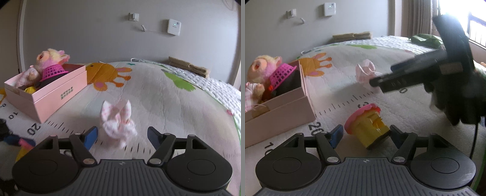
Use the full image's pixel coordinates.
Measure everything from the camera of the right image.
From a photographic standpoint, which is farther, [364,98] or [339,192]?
[364,98]

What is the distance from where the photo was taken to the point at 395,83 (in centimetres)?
14.1

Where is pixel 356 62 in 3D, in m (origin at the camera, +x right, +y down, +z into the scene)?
(-0.031, -0.134, 0.393)

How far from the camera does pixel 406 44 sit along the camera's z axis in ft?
2.87

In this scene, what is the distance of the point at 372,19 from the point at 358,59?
4.272ft

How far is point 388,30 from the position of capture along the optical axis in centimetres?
157.1

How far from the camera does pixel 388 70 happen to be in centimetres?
34.6

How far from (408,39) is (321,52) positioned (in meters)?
1.19

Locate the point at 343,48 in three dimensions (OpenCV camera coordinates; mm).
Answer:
(-103, -233, 479)

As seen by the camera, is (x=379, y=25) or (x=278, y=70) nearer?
(x=278, y=70)

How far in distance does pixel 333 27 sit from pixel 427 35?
1100mm

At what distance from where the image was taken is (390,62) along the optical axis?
15.49 inches

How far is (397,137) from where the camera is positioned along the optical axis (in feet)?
0.34

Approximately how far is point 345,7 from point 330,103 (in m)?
1.30

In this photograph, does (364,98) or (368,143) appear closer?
(368,143)

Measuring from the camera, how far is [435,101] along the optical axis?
159 millimetres

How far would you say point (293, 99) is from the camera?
0.489 feet

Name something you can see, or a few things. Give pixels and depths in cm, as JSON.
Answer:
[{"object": "yellow toy cup", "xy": [371, 128], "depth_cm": 11.8}]
